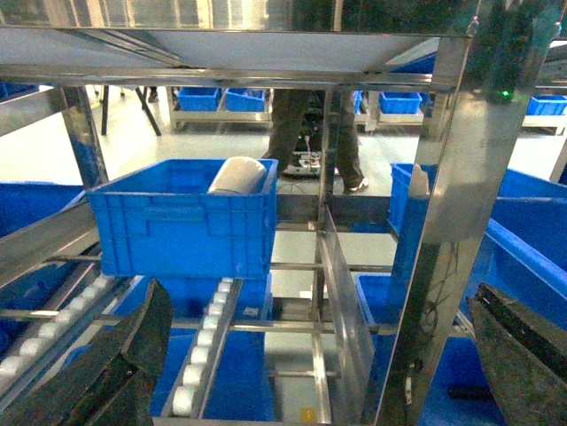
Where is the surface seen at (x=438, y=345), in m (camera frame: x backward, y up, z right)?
(-0.263, -0.095, 0.109)

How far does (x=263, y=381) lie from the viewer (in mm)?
743

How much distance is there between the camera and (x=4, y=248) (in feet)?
2.328

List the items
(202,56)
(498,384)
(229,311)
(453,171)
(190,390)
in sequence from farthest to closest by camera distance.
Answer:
(229,311), (190,390), (202,56), (453,171), (498,384)

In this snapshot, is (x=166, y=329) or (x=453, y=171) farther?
(x=453, y=171)

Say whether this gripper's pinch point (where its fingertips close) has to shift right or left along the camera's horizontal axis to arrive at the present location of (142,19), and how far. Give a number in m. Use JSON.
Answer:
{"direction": "left", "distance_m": 0.080}

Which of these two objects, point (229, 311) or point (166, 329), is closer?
point (166, 329)

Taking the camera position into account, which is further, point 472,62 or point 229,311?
point 229,311

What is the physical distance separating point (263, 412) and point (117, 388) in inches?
29.18

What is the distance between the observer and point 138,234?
0.629 m

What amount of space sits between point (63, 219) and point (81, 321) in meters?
0.414

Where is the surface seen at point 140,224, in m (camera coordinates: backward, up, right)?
(-0.622, -0.010, -0.265)

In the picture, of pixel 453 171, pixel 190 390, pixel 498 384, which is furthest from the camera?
pixel 190 390

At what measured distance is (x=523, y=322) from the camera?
0.080 m

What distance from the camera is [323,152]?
0.951 metres

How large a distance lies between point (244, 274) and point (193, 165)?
1.464 ft

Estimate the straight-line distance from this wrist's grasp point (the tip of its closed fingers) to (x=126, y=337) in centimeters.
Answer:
5.0

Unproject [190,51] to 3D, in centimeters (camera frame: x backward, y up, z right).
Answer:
(-26.4, 12.4, -7.5)

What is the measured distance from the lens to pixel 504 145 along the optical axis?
187 millimetres

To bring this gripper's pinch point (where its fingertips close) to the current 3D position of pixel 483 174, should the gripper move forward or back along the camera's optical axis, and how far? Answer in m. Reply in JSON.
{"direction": "forward", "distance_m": 0.094}

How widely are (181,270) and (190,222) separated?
0.325 ft

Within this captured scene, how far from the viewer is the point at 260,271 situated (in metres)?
0.656

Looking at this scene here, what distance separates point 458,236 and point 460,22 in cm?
11.5

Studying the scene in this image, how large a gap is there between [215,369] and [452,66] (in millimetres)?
459

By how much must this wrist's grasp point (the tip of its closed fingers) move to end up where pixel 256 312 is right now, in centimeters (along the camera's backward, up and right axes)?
(-67.5, -18.3, -8.5)

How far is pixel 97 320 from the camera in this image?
594mm

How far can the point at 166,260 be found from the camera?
25.44 inches
